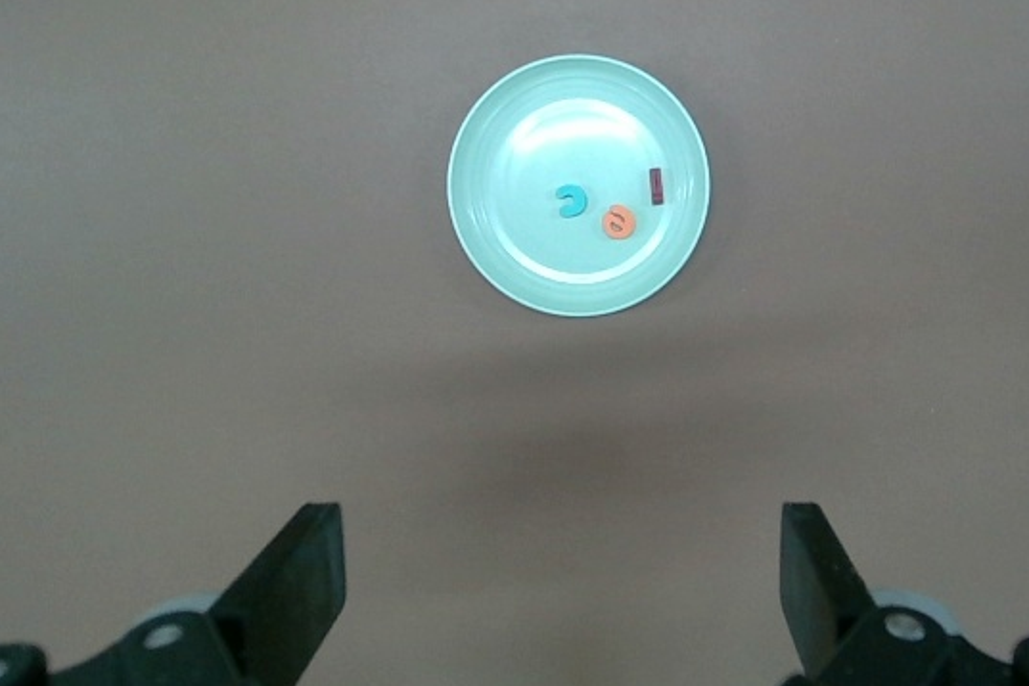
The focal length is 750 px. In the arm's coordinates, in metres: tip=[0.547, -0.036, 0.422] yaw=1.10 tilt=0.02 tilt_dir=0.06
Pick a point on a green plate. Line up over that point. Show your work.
Green plate: pixel (550, 137)
Going straight down, the gripper lands at: (592, 260)
Offset right in the picture ≈ -0.031 m
Offset up in the picture ≈ 0.096 m
Picture right, in the arm's axes = (cos(yaw), sin(yaw)) = (cos(1.10), sin(1.10)) = (0.454, 0.891)
Picture up, in the arm's axes = (-sin(yaw), cos(yaw)) = (-0.891, 0.454)
Move = offset right × picture right + offset up × picture up = -0.031 × (0.454, 0.891) + 0.096 × (-0.891, 0.454) = (-0.100, 0.016) m
Target = tip + move = (0.547, -0.036) + (-0.100, 0.016) = (0.447, -0.020) m
Length of the move = √((-0.100)² + 0.016²) = 0.101 m
Lined up before moving (within 0.02 m)? 0.101 ≥ 0.02, so no
